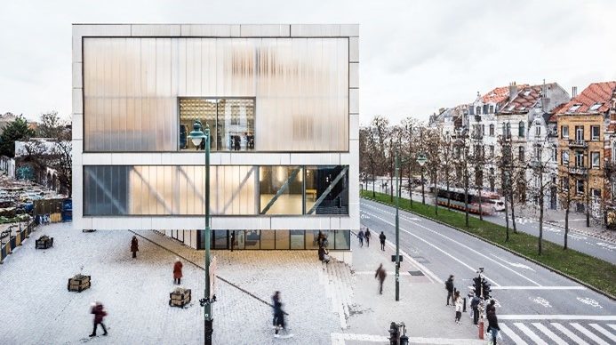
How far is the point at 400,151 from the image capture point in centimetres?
7856

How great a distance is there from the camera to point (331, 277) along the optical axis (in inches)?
1129

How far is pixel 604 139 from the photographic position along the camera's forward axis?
52.8 metres

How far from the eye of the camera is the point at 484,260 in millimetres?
36344

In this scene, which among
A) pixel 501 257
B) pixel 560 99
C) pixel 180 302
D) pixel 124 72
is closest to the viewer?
pixel 180 302

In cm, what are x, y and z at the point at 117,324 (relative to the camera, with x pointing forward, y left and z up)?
(2120, 798, -636)

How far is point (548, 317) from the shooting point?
79.4ft

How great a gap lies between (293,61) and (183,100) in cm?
708

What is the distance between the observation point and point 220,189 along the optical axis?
30766 millimetres

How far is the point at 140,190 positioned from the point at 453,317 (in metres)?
19.3

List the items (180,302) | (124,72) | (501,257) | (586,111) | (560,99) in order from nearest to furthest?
(180,302)
(124,72)
(501,257)
(586,111)
(560,99)

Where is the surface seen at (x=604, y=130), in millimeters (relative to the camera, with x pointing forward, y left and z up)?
(52812, -30945, 4414)

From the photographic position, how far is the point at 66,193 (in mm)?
67562

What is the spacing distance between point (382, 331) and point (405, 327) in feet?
3.89

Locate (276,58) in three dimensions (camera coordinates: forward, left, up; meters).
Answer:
(30.61, 1.89, 6.92)

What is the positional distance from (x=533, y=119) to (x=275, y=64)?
4569cm

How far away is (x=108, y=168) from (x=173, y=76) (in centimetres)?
677

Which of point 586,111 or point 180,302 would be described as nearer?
point 180,302

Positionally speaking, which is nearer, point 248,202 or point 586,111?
point 248,202

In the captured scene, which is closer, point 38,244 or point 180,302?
point 180,302

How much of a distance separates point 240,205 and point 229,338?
38.3 feet

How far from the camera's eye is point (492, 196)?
59062 mm

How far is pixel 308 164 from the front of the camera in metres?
30.7
